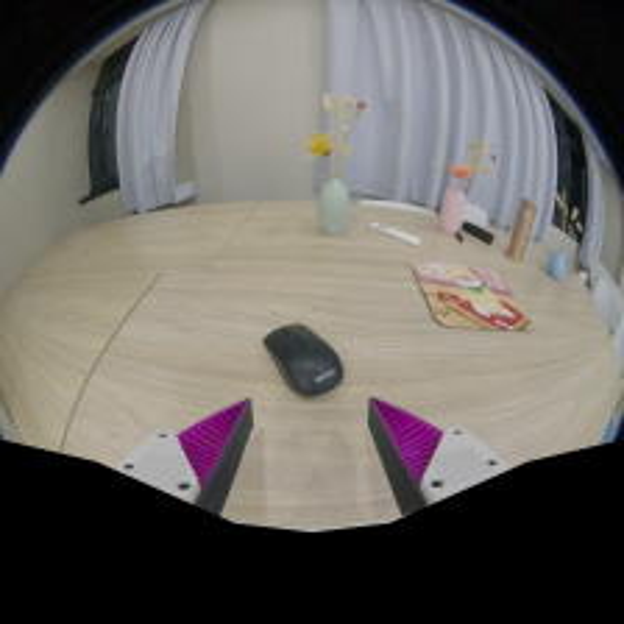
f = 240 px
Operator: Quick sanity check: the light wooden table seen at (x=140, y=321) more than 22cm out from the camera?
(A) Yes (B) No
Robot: A
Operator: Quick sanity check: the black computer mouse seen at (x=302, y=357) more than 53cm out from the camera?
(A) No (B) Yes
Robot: A
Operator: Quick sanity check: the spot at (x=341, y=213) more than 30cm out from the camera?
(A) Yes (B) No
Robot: A
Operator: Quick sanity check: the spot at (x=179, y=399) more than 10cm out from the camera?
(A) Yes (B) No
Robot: A
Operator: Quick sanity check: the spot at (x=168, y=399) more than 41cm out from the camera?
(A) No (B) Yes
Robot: A
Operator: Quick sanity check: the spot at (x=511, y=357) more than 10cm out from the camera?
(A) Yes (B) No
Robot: A
